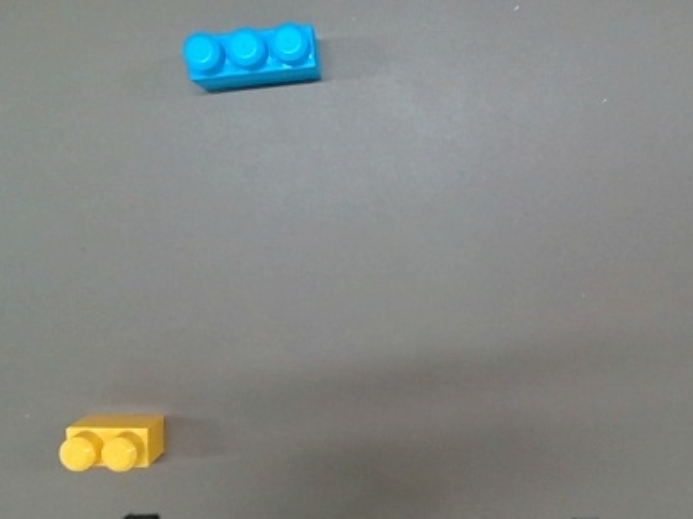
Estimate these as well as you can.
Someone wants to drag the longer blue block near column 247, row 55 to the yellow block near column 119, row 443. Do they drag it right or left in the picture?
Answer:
Left.
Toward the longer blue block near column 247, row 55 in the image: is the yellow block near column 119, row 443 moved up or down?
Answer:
Up.
